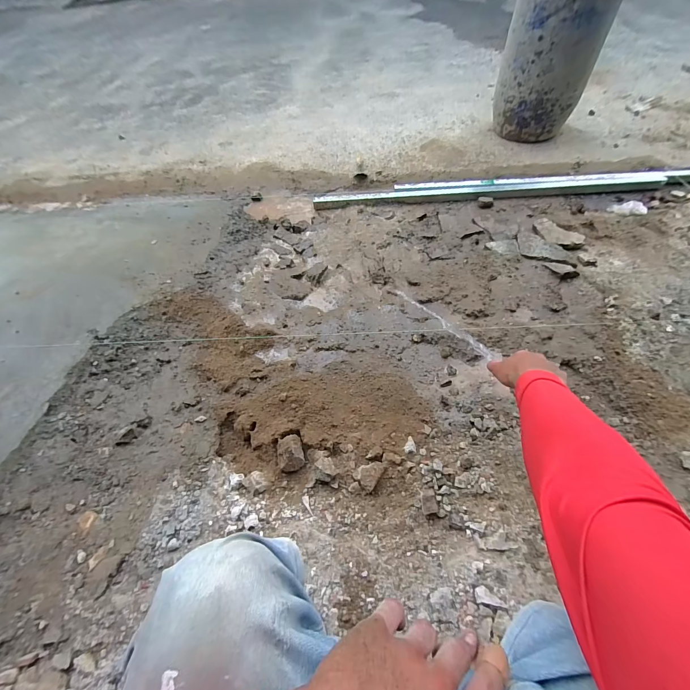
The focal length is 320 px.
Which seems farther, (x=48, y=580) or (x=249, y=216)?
(x=249, y=216)

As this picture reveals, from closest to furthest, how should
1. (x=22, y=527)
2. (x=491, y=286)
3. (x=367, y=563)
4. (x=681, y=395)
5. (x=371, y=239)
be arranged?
(x=367, y=563)
(x=22, y=527)
(x=681, y=395)
(x=491, y=286)
(x=371, y=239)

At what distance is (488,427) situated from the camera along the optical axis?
2.620 feet

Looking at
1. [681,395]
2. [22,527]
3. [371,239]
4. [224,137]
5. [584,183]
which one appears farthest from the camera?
[224,137]

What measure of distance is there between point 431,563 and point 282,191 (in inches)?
62.94

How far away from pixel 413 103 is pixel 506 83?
2.048ft

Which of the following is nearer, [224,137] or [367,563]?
[367,563]

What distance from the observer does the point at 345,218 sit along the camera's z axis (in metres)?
1.39

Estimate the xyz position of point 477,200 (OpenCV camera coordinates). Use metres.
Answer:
(0.581, -0.630, 1.397)

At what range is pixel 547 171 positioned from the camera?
1457 mm

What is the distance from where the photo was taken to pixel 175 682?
0.681ft

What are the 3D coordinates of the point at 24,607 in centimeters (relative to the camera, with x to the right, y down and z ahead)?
(-60.8, 49.7, 60.5)

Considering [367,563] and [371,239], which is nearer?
[367,563]

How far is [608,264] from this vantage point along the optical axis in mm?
1135

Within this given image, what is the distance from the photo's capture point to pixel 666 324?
938 mm

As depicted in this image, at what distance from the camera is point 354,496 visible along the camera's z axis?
736 mm

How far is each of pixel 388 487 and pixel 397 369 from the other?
1.026ft

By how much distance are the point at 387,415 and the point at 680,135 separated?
6.594ft

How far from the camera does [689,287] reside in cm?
103.0

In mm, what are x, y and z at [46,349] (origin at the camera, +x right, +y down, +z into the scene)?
(-907, 15, 970)

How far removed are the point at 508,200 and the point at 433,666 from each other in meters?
1.60

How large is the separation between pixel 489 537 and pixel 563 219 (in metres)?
1.24

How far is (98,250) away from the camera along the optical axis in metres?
1.31
